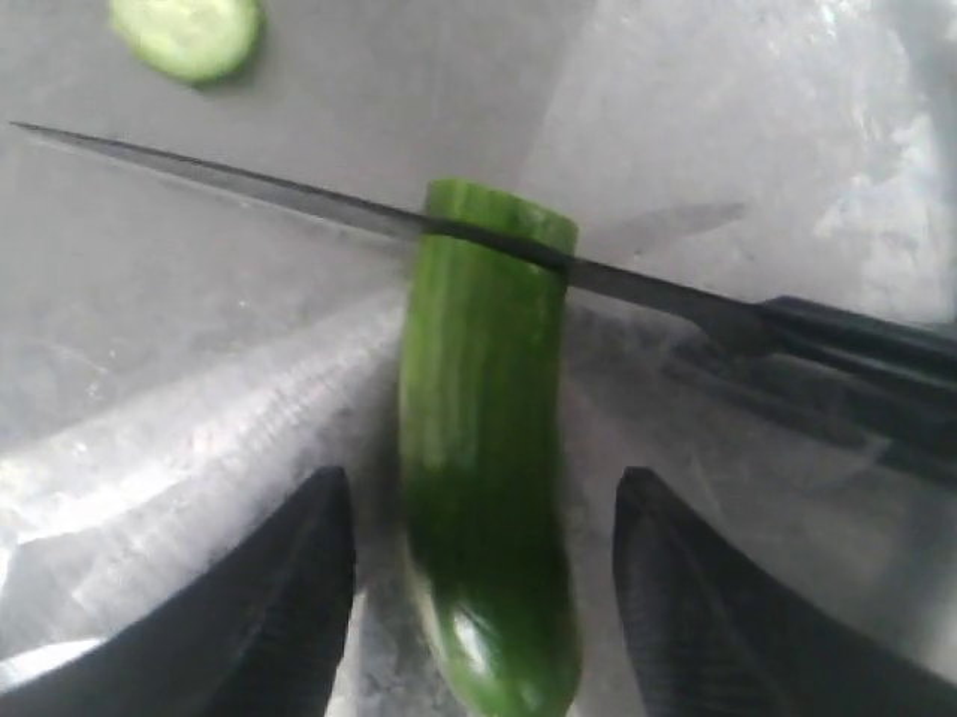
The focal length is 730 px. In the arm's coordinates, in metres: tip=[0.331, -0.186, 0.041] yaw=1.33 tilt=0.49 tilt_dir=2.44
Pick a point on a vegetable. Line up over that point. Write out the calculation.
Vegetable: at (486, 495)
Where the gripper would land: (486, 521)
Gap right in the picture: about -0.004 m
Gap up in the picture: about 0.006 m
Picture right, in the arm's axes = (cos(yaw), sin(yaw)) = (cos(1.33), sin(1.33)) = (0.238, 0.971)
Picture up, in the arm's axes = (-sin(yaw), cos(yaw)) = (-0.971, 0.238)
Move = gap right * picture right + gap up * picture up = -0.004 * (0.238, 0.971) + 0.006 * (-0.971, 0.238) = (-0.007, -0.002) m
Target = tip + move = (0.331, -0.186) + (-0.007, -0.002) = (0.324, -0.188) m
Distance to move = sqrt((-0.007)^2 + (-0.002)^2) = 0.007 m
Already lined up (within 0.02 m)? 0.007 < 0.02, so yes
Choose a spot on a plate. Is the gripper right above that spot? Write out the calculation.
Plate: at (180, 374)
Where the gripper would land: (486, 521)
Gap right in the picture: about -0.048 m
Gap up in the picture: about 0.024 m
Picture right, in the arm's axes = (cos(yaw), sin(yaw)) = (cos(1.33), sin(1.33)) = (0.238, 0.971)
Picture up, in the arm's axes = (-sin(yaw), cos(yaw)) = (-0.971, 0.238)
Move = gap right * picture right + gap up * picture up = -0.048 * (0.238, 0.971) + 0.024 * (-0.971, 0.238) = (-0.035, -0.041) m
Target = tip + move = (0.331, -0.186) + (-0.035, -0.041) = (0.296, -0.227) m
Distance to move = sqrt((-0.035)^2 + (-0.041)^2) = 0.054 m
Lined up (within 0.02 m)? 0.054 >= 0.02, so no
